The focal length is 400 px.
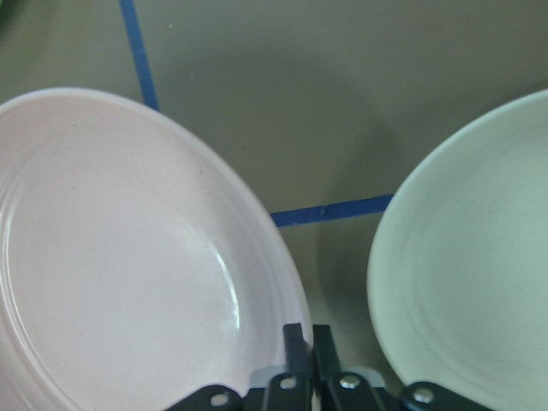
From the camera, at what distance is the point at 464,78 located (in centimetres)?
21.2

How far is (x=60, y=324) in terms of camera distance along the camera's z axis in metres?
0.22

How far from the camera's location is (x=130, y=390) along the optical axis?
0.21m

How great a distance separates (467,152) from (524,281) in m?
0.08

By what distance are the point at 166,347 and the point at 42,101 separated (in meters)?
0.13

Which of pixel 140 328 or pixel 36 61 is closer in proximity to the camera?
pixel 140 328

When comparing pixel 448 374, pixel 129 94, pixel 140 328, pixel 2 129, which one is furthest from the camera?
pixel 129 94

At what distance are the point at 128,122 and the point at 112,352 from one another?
12.4 centimetres

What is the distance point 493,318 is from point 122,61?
27.8cm

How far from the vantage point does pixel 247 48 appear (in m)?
0.24

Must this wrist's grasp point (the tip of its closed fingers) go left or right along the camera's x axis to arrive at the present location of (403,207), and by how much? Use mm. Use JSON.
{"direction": "right", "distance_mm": 57}

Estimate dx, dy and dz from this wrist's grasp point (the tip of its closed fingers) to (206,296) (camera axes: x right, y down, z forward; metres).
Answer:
(-0.048, -0.012, 0.041)

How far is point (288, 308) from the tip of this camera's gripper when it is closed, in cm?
1.8

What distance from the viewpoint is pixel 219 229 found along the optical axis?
0.19m

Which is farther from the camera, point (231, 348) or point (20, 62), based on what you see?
point (20, 62)

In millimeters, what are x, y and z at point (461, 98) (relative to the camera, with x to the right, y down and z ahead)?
(100, -58, 214)

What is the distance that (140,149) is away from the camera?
18.3 cm

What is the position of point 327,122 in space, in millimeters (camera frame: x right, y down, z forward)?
(31, -51, 237)

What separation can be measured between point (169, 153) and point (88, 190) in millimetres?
49

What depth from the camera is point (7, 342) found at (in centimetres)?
22.4

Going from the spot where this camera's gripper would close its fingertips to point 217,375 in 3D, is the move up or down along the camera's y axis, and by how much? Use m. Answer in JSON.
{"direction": "down", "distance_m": 0.027}

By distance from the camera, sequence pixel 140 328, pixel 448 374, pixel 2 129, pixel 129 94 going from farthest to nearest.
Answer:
pixel 129 94, pixel 448 374, pixel 140 328, pixel 2 129

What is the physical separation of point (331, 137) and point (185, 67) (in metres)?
0.10

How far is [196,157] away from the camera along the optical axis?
0.18 metres

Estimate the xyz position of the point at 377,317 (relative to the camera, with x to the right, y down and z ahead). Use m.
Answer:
(0.059, 0.064, 0.231)

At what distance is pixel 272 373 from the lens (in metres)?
0.13
